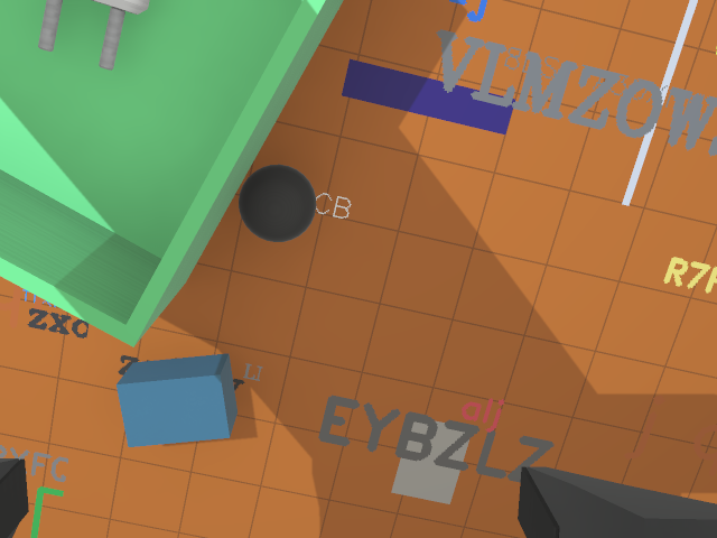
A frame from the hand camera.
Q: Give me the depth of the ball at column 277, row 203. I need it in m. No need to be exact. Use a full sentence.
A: The distance from the camera to the ball at column 277, row 203 is 0.21 m.
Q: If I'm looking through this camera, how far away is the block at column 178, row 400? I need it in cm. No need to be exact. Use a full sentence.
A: The depth of the block at column 178, row 400 is 23 cm.
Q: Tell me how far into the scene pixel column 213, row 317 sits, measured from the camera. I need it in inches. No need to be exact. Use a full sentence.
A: Pixel column 213, row 317 has a depth from the camera of 10 in.
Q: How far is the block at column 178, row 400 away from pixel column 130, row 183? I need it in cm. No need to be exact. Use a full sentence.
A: The distance from the block at column 178, row 400 to pixel column 130, row 183 is 7 cm.
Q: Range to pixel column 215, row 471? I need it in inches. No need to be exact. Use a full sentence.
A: The range from the camera to pixel column 215, row 471 is 10 in.
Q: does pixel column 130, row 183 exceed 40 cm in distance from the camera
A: no
